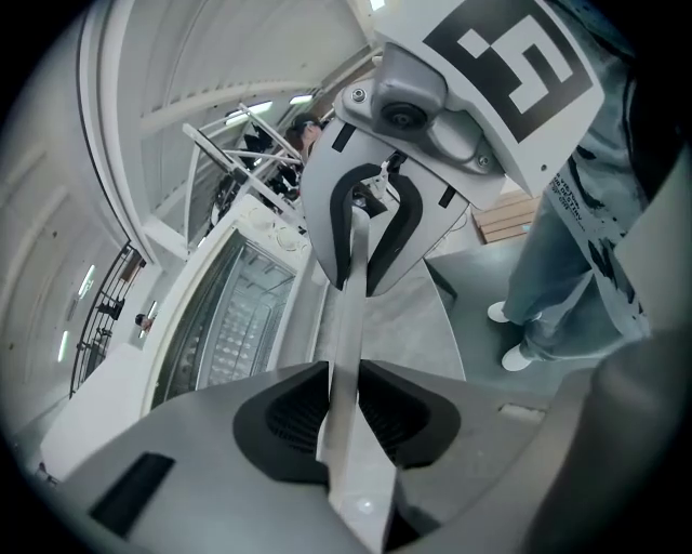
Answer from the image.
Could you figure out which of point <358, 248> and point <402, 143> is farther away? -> point <358, 248>
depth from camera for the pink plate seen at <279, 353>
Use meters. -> not visible
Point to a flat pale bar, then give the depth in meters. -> <348, 326>, 0.098 m
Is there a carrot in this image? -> no
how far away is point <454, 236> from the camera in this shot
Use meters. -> 1.373 m
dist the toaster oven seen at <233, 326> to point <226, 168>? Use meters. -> 0.963 m
